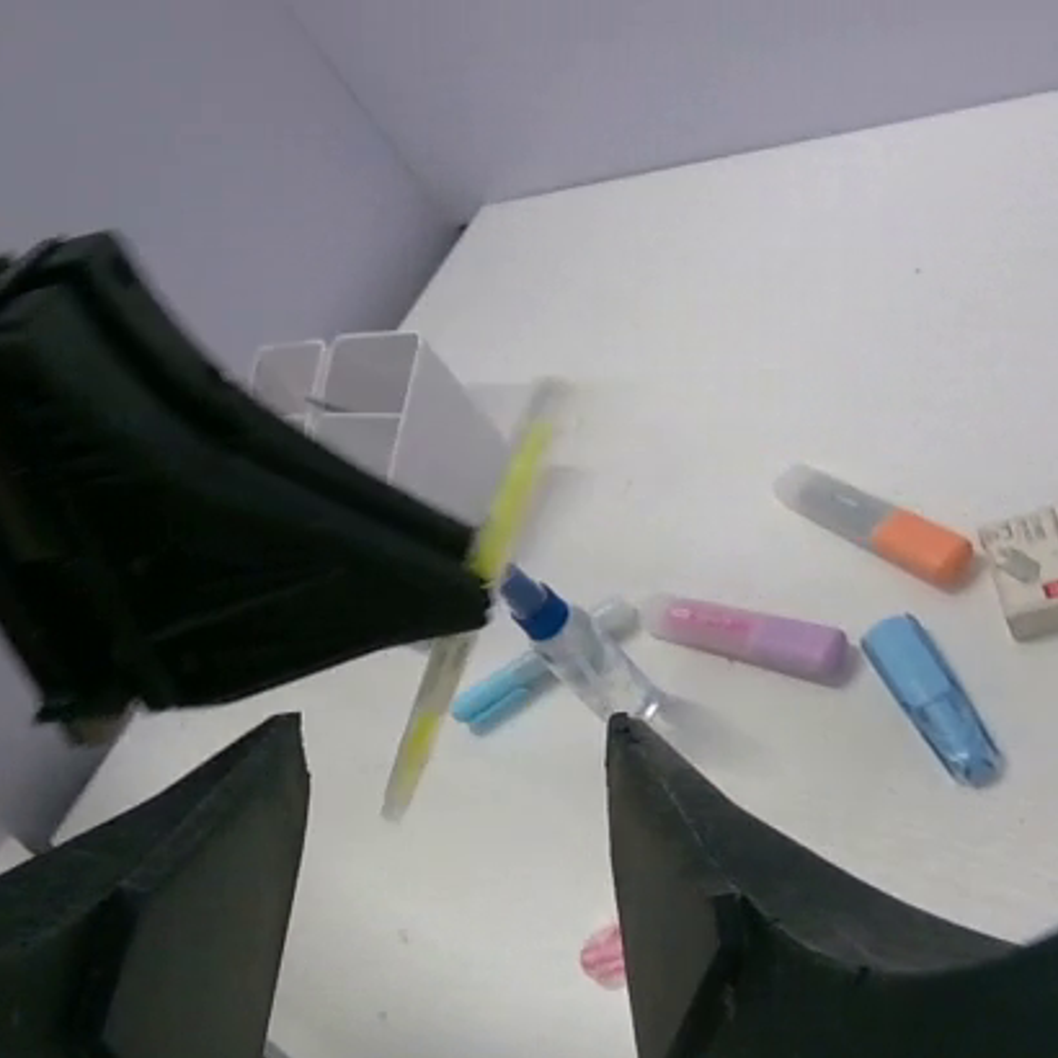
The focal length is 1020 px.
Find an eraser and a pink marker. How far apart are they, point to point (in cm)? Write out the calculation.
Eraser: pixel (1041, 594), depth ≈ 41.4 cm
Pink marker: pixel (793, 646), depth ≈ 47.1 cm
Difference in the image plane ≈ 8.9 cm
Depth difference = 47.1 − 41.4 = 5.7 cm
Total distance = √(difference in the image plane² + depth difference²) = √(8.9² + 5.7²) = 10.6 cm
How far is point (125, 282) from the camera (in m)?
0.231
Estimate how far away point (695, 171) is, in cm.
78.8
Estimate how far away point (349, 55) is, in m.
0.894
